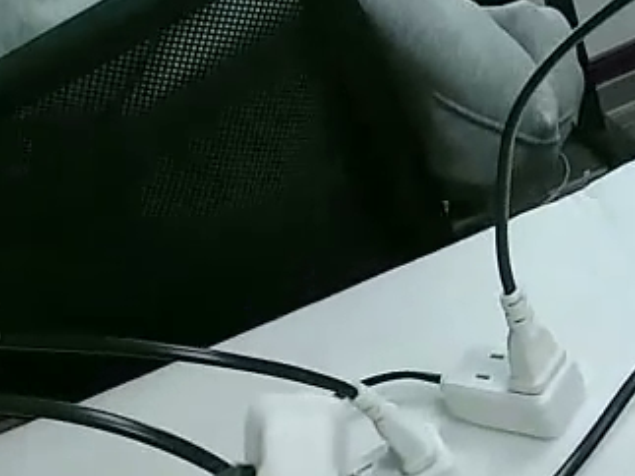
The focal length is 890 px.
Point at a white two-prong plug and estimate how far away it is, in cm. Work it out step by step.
Position in the image: (525, 388)
Edges: (482, 350), (572, 417)
Span in pixels = sqrt((572 - 482)**2 + (417 - 350)**2) = 112 px
Real span ~ 4.5 cm
Depth = focal length * real span / span in pixels = 890 * 4.5 / 112 = 35.8 cm
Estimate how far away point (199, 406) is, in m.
0.46
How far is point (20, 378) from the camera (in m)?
0.76
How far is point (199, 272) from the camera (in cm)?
65.0
